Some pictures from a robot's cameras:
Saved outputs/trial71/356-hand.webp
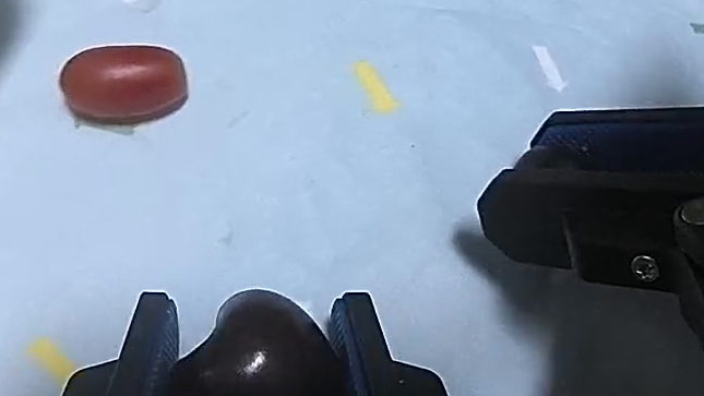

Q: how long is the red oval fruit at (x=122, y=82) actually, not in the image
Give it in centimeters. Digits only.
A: 3.1
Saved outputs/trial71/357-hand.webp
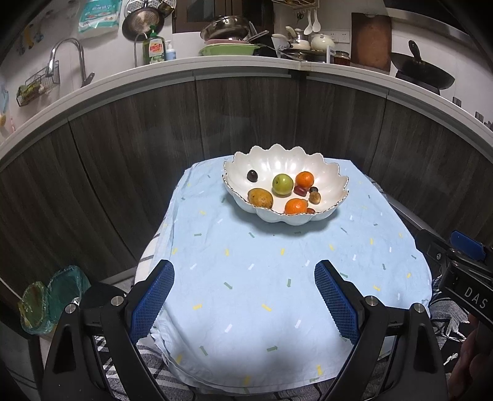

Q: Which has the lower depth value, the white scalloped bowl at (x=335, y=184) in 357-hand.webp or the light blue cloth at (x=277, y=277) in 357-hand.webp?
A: light blue cloth
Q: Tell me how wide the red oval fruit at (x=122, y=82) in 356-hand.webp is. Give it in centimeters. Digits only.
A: 1.9
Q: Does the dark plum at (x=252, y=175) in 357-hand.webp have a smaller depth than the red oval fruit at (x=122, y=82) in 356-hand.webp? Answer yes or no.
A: no
